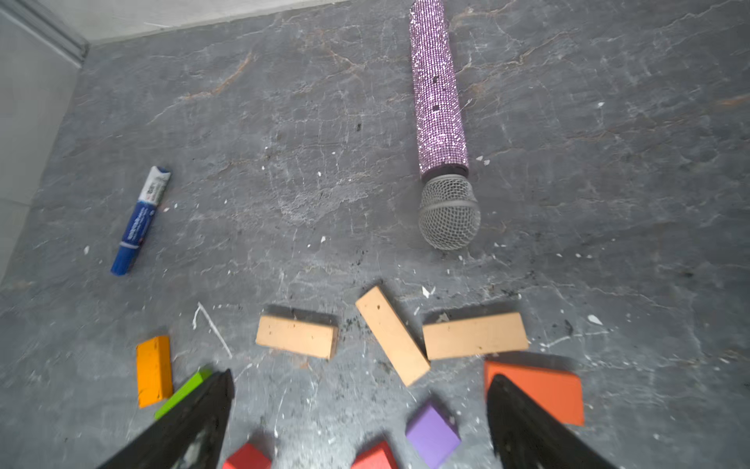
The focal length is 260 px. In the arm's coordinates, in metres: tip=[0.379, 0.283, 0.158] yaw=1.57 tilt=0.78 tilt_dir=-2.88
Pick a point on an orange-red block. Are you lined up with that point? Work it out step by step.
Orange-red block: pixel (540, 391)
Going straight down, the gripper lands at: (396, 344)
Offset right in the picture ≈ 0.102 m
Offset up in the picture ≈ -0.028 m
Picture right, in the arm's axes = (cos(yaw), sin(yaw)) = (cos(1.57), sin(1.57)) = (0.001, 1.000)
Picture up, in the arm's axes = (-sin(yaw), cos(yaw)) = (-1.000, 0.001)
Move = offset right × picture right + offset up × picture up = 0.102 × (0.001, 1.000) + (-0.028) × (-1.000, 0.001) = (0.028, 0.102) m
Target = tip + move = (0.379, 0.283) + (0.028, 0.102) = (0.407, 0.385) m
Length of the move = √(0.028² + 0.102²) = 0.106 m
Lined up (within 0.02 m)? 0.106 ≥ 0.02, so no
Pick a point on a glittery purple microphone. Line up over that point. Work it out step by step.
Glittery purple microphone: pixel (440, 102)
Going straight down, the gripper lands at: (396, 344)
Offset right in the picture ≈ 0.050 m
Offset up in the picture ≈ 0.187 m
Picture right, in the arm's axes = (cos(yaw), sin(yaw)) = (cos(1.57), sin(1.57)) = (0.001, 1.000)
Picture up, in the arm's axes = (-sin(yaw), cos(yaw)) = (-1.000, 0.001)
Move = offset right × picture right + offset up × picture up = 0.050 × (0.001, 1.000) + 0.187 × (-1.000, 0.001) = (-0.187, 0.050) m
Target = tip + move = (0.379, 0.283) + (-0.187, 0.050) = (0.192, 0.333) m
Length of the move = √((-0.187)² + 0.050²) = 0.194 m
Lined up already (within 0.02 m)? 0.194 ≥ 0.02, so no
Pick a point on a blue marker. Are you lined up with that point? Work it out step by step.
Blue marker: pixel (139, 221)
Going straight down, the gripper lands at: (396, 344)
Offset right in the picture ≈ -0.301 m
Offset up in the picture ≈ 0.126 m
Picture right, in the arm's axes = (cos(yaw), sin(yaw)) = (cos(1.57), sin(1.57)) = (0.001, 1.000)
Picture up, in the arm's axes = (-sin(yaw), cos(yaw)) = (-1.000, 0.001)
Move = offset right × picture right + offset up × picture up = -0.301 × (0.001, 1.000) + 0.126 × (-1.000, 0.001) = (-0.126, -0.301) m
Target = tip + move = (0.379, 0.283) + (-0.126, -0.301) = (0.253, -0.018) m
Length of the move = √((-0.126)² + (-0.301)²) = 0.326 m
Lined up (within 0.02 m)? 0.326 ≥ 0.02, so no
